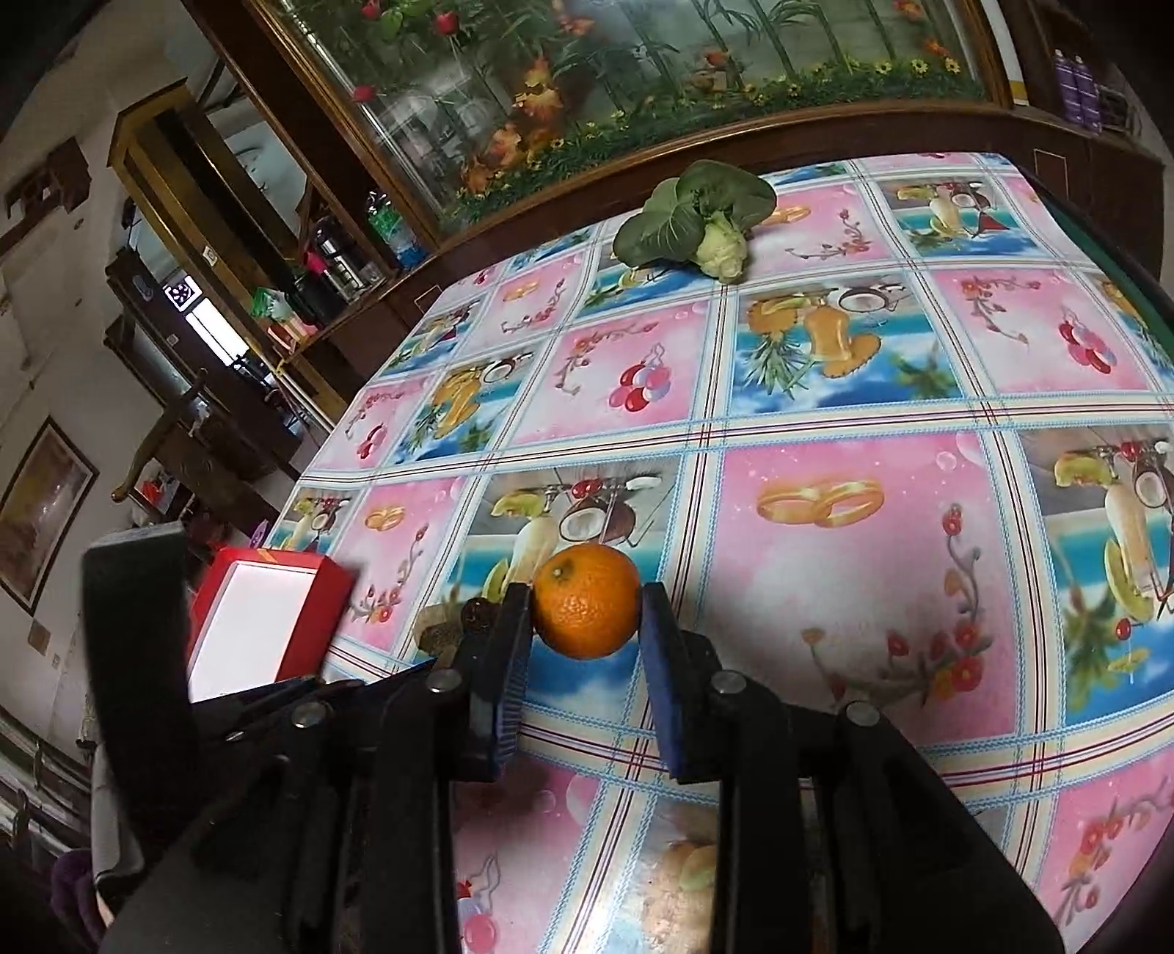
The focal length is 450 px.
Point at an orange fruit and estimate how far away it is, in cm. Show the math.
Position in the image: (588, 588)
Edges: (584, 543), (589, 658)
Apparent size = sqrt((589 - 584)**2 + (658 - 543)**2) = 115 px
Real size ~ 3.0 cm
Depth = focal length * real size / apparent size = 450 * 3.0 / 115 = 11.7 cm
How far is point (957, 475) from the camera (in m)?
0.136
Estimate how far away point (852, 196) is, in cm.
28.2
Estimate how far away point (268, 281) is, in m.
1.605
